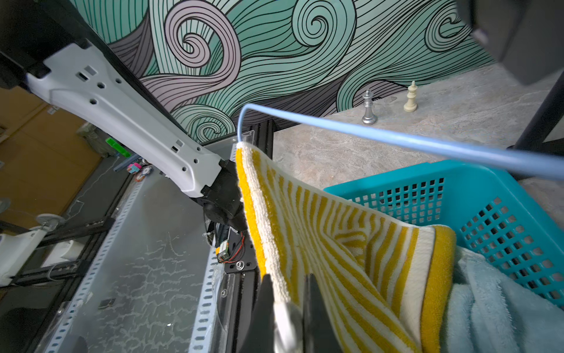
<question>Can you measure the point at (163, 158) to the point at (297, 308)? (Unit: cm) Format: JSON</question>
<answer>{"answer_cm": 26.4}</answer>
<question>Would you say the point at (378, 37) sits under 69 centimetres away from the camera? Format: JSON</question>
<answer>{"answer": true}</answer>
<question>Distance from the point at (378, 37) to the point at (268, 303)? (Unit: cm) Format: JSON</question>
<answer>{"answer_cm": 55.1}</answer>
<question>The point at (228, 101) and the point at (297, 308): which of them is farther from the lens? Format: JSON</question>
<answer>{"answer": "point at (228, 101)"}</answer>
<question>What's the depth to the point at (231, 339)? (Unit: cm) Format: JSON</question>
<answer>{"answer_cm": 31.2}</answer>
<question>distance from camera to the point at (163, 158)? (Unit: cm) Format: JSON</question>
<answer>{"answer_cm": 26.4}</answer>
